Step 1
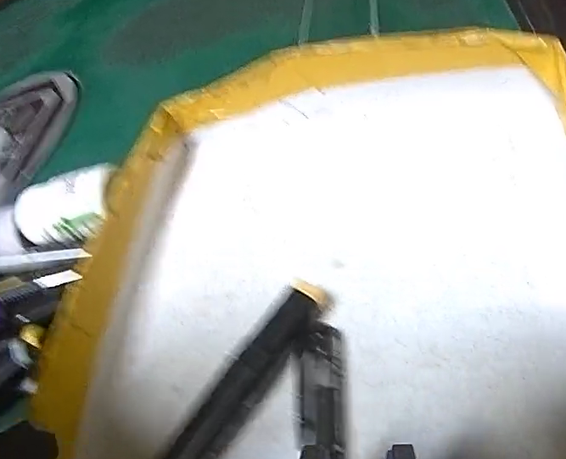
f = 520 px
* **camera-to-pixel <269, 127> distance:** 24.4 cm
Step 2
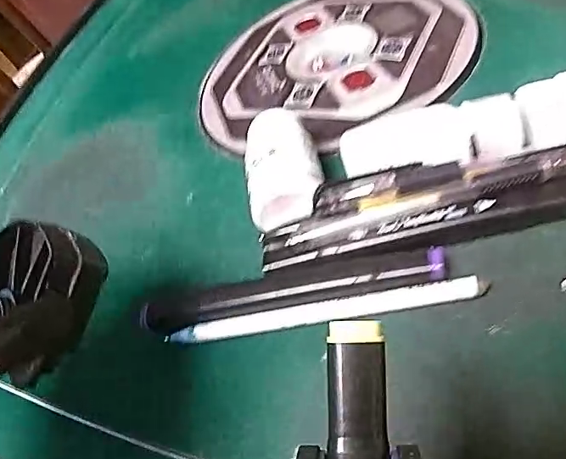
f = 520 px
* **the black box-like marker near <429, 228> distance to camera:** 21.0 cm
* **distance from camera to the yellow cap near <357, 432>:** 10.7 cm
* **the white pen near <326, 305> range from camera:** 21.8 cm
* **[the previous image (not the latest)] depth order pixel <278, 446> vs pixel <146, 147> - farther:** pixel <146, 147>
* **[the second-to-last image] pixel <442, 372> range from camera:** 15.7 cm
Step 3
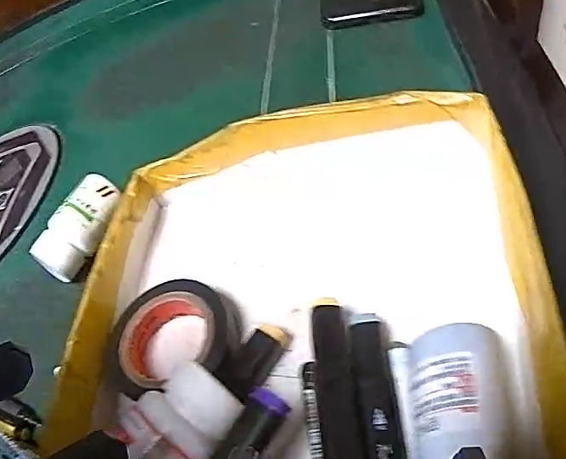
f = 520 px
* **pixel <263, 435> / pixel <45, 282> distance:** 20.4 cm
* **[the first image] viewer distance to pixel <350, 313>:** 18.1 cm
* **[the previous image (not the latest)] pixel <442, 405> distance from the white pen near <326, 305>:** 6.5 cm
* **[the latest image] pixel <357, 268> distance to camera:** 23.0 cm
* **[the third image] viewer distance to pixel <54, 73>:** 50.3 cm
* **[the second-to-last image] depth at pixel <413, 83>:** 28.5 cm
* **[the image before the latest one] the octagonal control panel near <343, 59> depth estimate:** 32.3 cm
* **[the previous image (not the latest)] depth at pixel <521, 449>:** 15.8 cm
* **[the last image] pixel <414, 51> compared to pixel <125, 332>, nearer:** pixel <125, 332>
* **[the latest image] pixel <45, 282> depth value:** 30.0 cm
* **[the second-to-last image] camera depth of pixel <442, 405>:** 18.0 cm
